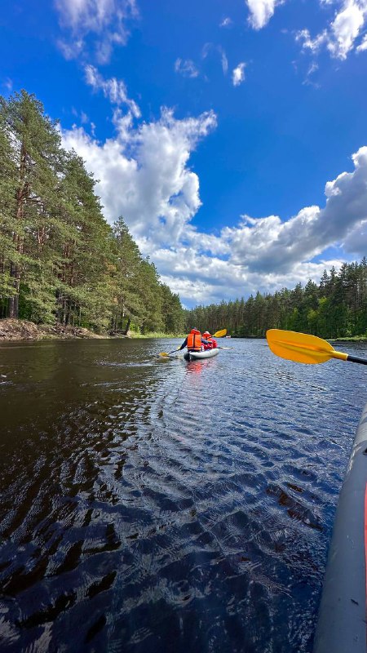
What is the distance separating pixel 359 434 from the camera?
12.8 feet

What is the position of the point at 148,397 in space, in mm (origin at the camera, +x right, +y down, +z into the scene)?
(-934, 1900, 7496)

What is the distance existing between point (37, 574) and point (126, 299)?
125 ft

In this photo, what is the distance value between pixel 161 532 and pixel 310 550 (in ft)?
4.47

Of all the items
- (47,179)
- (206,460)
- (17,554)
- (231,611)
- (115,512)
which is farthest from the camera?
(47,179)

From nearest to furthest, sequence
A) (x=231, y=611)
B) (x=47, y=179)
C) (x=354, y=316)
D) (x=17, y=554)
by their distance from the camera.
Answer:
(x=231, y=611) → (x=17, y=554) → (x=47, y=179) → (x=354, y=316)

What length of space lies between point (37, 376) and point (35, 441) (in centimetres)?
522

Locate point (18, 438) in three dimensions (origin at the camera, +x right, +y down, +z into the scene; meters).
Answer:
(-2.64, 1.79, 4.44)

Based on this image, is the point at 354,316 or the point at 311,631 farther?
the point at 354,316

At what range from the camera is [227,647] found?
1706mm

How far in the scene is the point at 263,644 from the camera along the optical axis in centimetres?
173

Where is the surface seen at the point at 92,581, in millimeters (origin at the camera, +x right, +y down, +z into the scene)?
(-683, 1914, 2090)

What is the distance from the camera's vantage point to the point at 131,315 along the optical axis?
40250 millimetres

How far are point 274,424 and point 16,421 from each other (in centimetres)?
499

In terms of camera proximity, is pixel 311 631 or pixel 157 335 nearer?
pixel 311 631

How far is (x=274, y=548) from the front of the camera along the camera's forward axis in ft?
8.34

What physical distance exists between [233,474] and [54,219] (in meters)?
23.9

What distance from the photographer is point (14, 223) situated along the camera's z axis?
19375mm

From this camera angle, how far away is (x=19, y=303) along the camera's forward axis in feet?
92.8

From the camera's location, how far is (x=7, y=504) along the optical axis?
9.60 feet

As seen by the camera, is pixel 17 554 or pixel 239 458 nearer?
pixel 17 554

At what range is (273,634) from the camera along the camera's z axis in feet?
5.92

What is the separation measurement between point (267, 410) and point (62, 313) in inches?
1195
